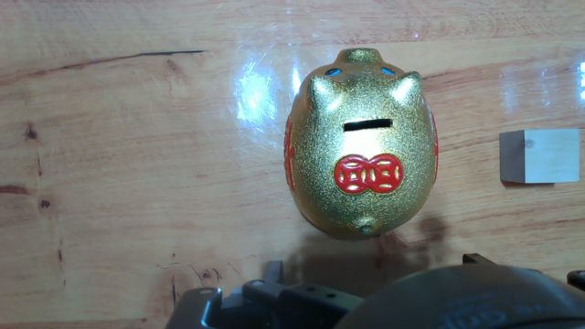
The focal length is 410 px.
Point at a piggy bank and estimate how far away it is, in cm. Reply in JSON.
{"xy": [362, 146], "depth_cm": 30.4}
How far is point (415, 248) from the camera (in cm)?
42.8
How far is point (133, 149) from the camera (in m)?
0.427
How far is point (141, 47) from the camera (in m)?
0.424
